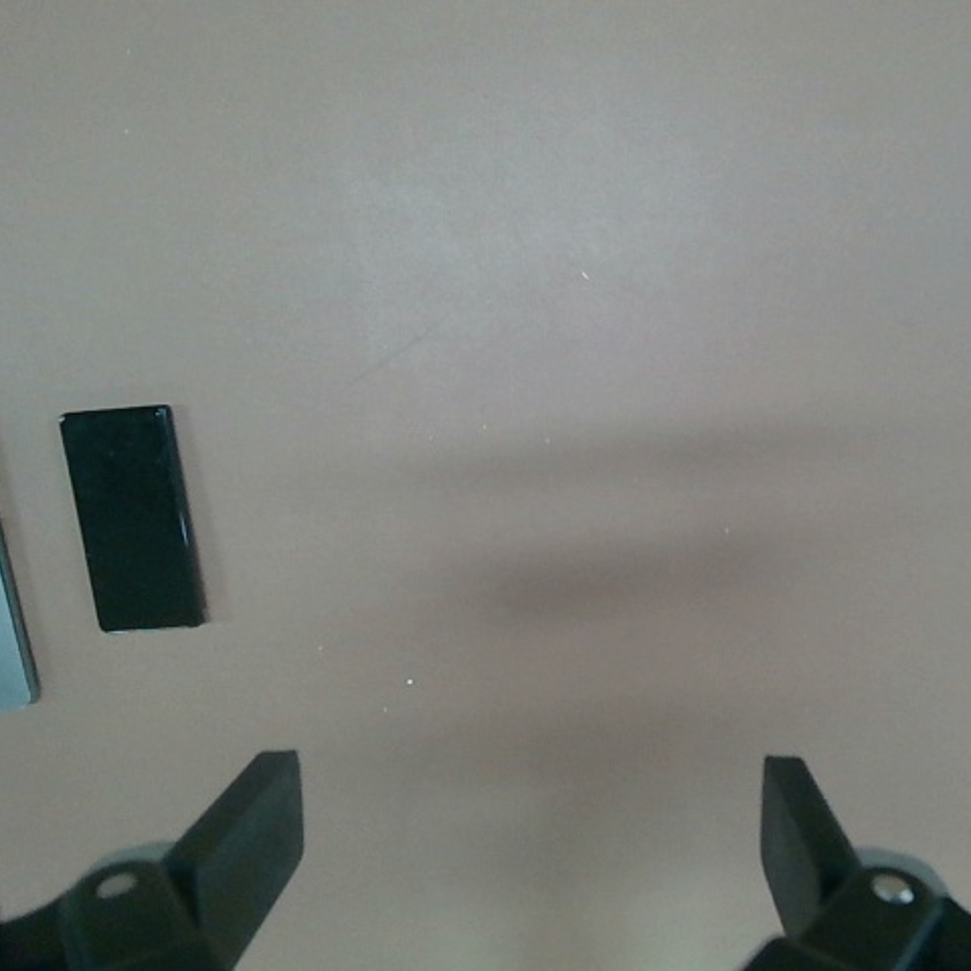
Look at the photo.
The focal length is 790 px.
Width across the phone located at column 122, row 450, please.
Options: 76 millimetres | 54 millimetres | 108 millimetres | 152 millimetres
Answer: 76 millimetres
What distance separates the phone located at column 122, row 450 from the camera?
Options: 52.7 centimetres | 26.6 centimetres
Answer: 52.7 centimetres
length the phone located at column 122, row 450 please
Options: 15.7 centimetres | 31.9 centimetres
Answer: 15.7 centimetres
